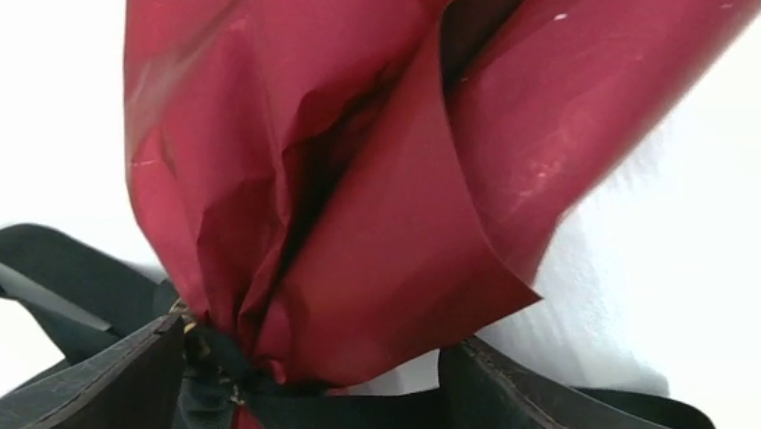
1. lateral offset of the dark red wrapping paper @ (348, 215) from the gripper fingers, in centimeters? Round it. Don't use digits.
Right: one centimetre.
